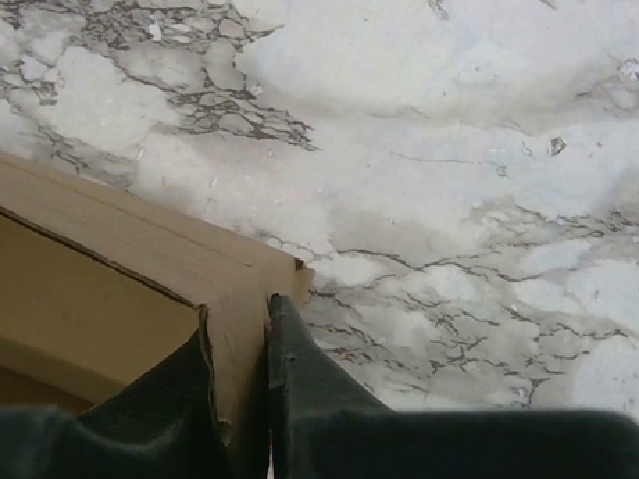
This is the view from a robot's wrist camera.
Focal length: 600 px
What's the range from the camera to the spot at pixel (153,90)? It's roughly 26.9 centimeters from the lens.
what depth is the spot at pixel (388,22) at Its depth is about 26.7 centimeters.
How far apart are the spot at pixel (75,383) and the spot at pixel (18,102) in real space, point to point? Close to 13.3 centimeters.
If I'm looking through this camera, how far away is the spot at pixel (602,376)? The camera is 25.6 centimeters from the spot at pixel (602,376).
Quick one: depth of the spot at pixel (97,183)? Close to 26.6 centimeters.
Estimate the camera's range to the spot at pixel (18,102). The depth is 27.2 centimeters.
